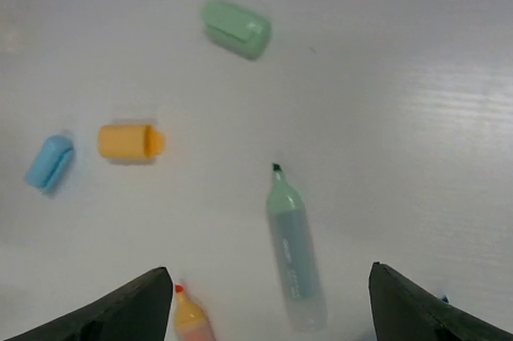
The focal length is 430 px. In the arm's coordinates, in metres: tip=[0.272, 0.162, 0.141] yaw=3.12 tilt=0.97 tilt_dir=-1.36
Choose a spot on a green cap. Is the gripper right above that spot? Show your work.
Green cap: at (235, 29)
Going straight down, the gripper lands at: (338, 262)
Gap right in the image ≈ -0.057 m
Gap up in the image ≈ 0.145 m
Image right, in the arm's axes = (cos(yaw), sin(yaw)) = (cos(3.12), sin(3.12)) = (-1.000, 0.022)
Image up, in the arm's axes = (-sin(yaw), cos(yaw)) = (-0.022, -1.000)
Move = gap right · image right + gap up · image up = -0.057 · (-1.000, 0.022) + 0.145 · (-0.022, -1.000) = (0.054, -0.146) m
New position = tip + move = (0.272, 0.162) + (0.054, -0.146) = (0.326, 0.016) m
Length of the move = √(0.054² + (-0.146)²) = 0.156 m
Lined up (within 0.02 m)? 0.156 ≥ 0.02, so no
